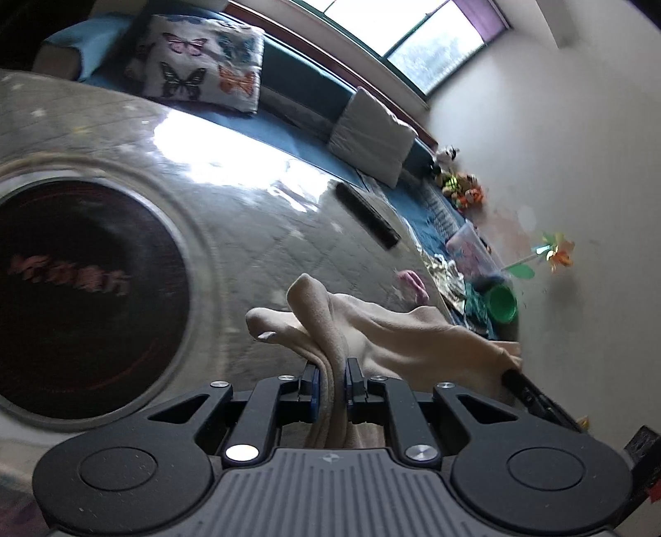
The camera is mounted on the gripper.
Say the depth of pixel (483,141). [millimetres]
2152 millimetres
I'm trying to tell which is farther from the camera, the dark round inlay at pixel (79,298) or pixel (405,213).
pixel (405,213)
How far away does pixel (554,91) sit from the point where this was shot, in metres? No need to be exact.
1.60 metres
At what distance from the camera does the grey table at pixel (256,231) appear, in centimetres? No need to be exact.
37 centimetres
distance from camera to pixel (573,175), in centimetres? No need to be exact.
153 centimetres
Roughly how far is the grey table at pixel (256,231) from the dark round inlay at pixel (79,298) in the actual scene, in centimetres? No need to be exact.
23 centimetres
